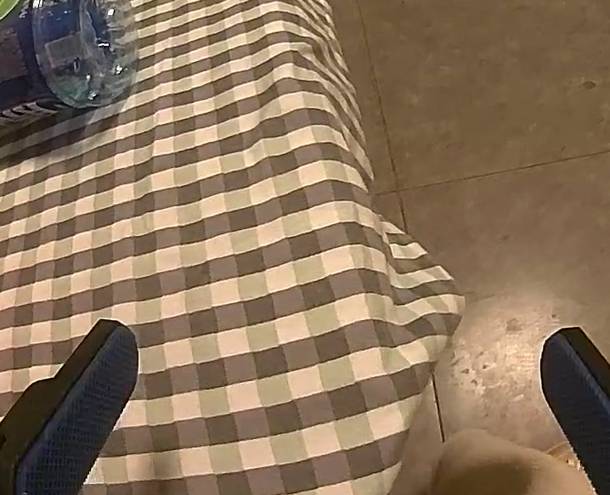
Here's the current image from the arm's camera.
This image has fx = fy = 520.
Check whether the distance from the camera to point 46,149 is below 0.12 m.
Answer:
Nope.
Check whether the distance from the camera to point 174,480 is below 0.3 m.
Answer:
Yep.
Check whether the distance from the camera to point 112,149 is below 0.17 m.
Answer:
Nope.
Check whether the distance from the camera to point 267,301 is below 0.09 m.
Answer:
Nope.
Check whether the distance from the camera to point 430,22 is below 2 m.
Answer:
Yep.
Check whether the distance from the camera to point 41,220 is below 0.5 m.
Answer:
Yep.
